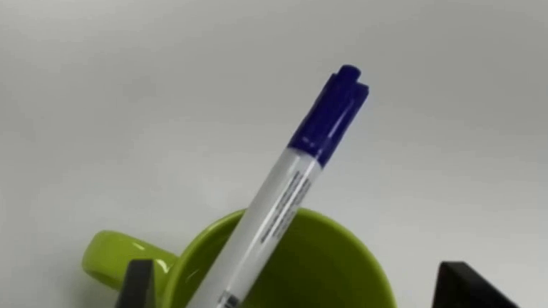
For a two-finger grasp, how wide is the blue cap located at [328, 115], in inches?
About 0.6 inches.
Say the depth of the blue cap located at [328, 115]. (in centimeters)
About 17.7 centimeters.
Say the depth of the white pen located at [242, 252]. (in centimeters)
About 16.7 centimeters.
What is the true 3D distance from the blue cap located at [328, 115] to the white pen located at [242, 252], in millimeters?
About 56 millimeters.
